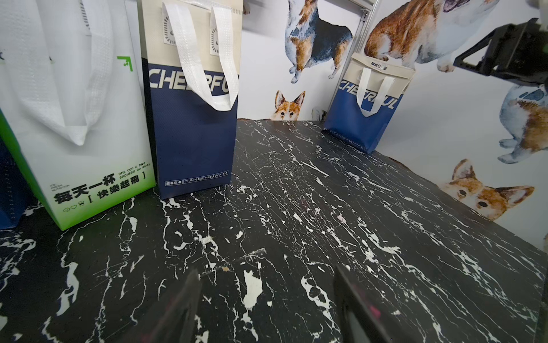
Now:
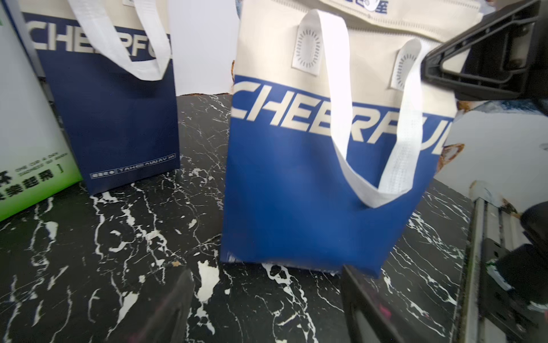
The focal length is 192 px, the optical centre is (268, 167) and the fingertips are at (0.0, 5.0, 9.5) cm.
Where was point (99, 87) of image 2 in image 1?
[184, 114]
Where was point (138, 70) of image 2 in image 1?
[215, 102]
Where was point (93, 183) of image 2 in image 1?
[165, 189]
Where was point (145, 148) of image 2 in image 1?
[207, 164]
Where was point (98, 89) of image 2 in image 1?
[183, 116]
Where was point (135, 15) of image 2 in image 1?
[217, 62]
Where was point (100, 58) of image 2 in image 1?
[189, 93]
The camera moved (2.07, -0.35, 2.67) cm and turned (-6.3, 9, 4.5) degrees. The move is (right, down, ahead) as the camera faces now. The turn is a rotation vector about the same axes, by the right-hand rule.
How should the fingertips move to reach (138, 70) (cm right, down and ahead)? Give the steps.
Match in image 1: (215, 102)
Lens distortion: small
Corrected for the turn = (215, 102) rotated by (6.3, -9, -4.5) degrees = (171, 79)
Disparity in x = 171 - 138 = 33 px
Pixels from centre = 171 - 268 = -97 px
Depth = (focal length * move right - pixels from centre * move ahead) / disparity = (192 * 2.07 - (-97) * 2.67) / 33 = (397.44 - (-258.99)) / 33 = 656.43 / 33 = 19.9 cm
Right of the camera: about -13.5 cm
Down from the camera: about -9.4 cm
Offset = (right, down, depth) - fingertips = (-13.5, -9.4, 19.9) - (0.0, 5.0, 9.5) = (-13.5, -14.4, 10.4) cm
Between the fingers? no
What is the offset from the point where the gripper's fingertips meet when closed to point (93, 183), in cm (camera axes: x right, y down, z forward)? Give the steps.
Match in image 1: (165, 189)
Lens distortion: small
Corrected for the turn = (165, 189) rotated by (6.3, -9, -4.5) degrees = (125, 179)
Disparity in x = 125 - 93 = 32 px
Pixels from centre = 125 - 268 = -143 px
Depth = (focal length * move right - pixels from centre * move ahead) / disparity = (192 * 2.07 - (-143) * 2.67) / 32 = (397.44 - (-381.81)) / 32 = 779.25 / 32 = 24.4 cm
Right of the camera = (x - centre x) * depth / focal length = (93 - 268) * 24.4 / 192 = -22.2 cm
Down from the camera = (y - centre y) * depth / focal length = (183 - 167) * 24.4 / 192 = 2.0 cm
Offset = (right, down, depth) - fingertips = (-22.2, 2.0, 24.4) - (0.0, 5.0, 9.5) = (-22.2, -3.0, 14.9) cm
Between the fingers? no
